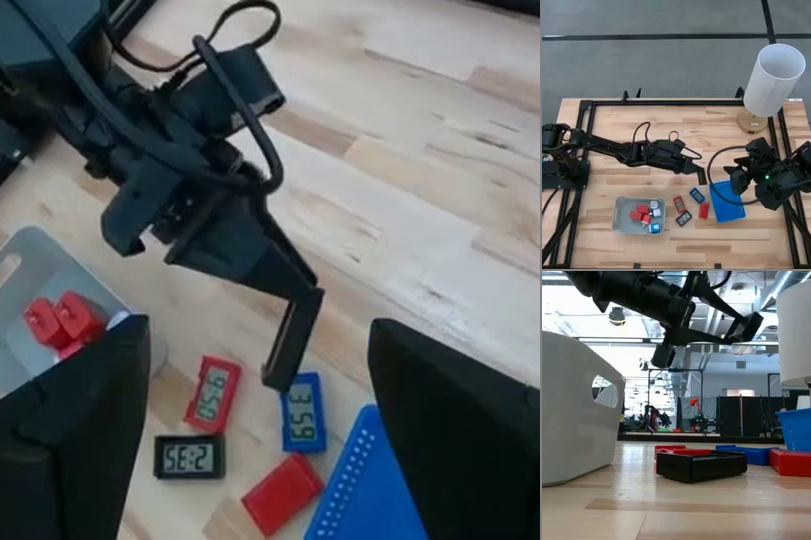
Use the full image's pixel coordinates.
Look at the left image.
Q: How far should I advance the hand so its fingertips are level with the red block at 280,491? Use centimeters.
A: 23.3 cm
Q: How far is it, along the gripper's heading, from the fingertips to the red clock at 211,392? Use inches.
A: 12.2 in
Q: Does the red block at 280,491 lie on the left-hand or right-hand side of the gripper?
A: Right
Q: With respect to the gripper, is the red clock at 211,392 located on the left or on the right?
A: Left
